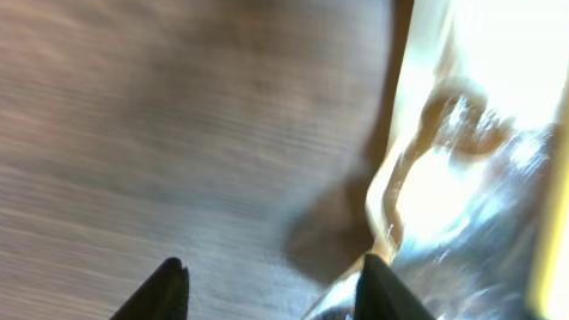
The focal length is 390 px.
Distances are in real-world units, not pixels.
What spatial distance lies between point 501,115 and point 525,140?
0.01 meters

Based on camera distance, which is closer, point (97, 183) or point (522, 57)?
point (522, 57)

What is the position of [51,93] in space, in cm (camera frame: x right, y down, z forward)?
(-8.3, -2.4, 13.2)

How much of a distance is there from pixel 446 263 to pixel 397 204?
3.1 cm

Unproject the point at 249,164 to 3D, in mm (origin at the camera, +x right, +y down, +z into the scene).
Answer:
(-13, 1, 139)

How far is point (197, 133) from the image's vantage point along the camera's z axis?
136 millimetres

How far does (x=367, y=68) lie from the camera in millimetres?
125

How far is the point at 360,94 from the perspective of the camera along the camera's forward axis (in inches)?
5.05

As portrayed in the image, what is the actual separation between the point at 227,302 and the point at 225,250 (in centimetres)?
2.6

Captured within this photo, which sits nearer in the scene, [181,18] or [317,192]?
[181,18]

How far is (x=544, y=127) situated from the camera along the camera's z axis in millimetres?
129

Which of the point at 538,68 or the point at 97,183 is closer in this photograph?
the point at 538,68

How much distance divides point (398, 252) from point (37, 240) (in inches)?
5.76

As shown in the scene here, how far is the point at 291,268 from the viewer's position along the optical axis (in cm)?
15.5

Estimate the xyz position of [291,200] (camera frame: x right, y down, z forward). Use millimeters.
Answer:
(2, 15, 144)

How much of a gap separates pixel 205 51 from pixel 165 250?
8.1 centimetres

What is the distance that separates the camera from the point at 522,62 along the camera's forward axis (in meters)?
0.12

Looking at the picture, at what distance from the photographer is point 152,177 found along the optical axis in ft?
0.47

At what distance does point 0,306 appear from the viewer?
171mm

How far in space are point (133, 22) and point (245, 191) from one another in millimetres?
70

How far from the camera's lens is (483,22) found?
12.1cm
